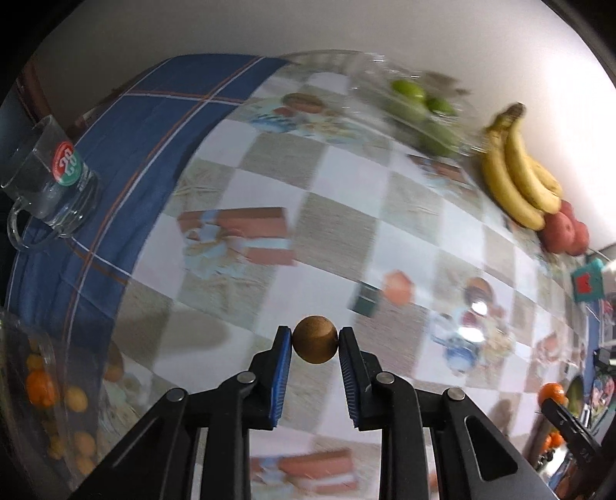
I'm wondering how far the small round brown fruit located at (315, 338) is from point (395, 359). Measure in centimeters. Approximately 9.9 centimeters.
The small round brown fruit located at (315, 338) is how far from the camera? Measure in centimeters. Approximately 11.0 centimeters.
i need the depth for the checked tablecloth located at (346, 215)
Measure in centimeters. Approximately 19.7 centimeters.
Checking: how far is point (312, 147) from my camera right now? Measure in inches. Approximately 8.3 inches.
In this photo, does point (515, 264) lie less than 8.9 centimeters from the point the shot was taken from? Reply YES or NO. NO.
